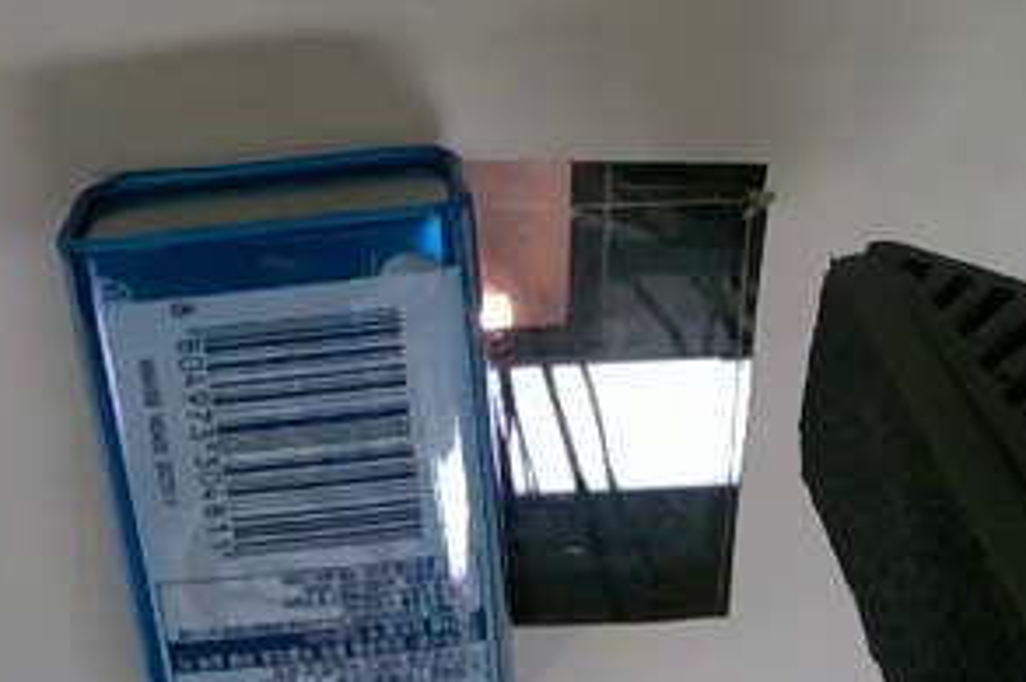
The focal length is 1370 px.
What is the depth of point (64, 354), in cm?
14.8
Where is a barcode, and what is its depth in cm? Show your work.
Pixel: (309, 393)
Edge pixels: (220, 443), (411, 421)
Size in the image = √((411 - 220)² + (443 - 421)²) = 192 px
True size ≈ 1.8 cm
Depth = focal length × true size / size in the image = 1370 × 1.8 / 192 = 12.8 cm
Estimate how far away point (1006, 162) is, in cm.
14.7
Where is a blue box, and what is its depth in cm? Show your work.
Pixel: (278, 313)
Edge pixels: (126, 532), (495, 494)
Size in the image = √((495 - 126)² + (532 - 494)²) = 371 px
True size ≈ 3.6 cm
Depth = focal length × true size / size in the image = 1370 × 3.6 / 371 = 13.3 cm
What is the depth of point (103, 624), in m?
0.160
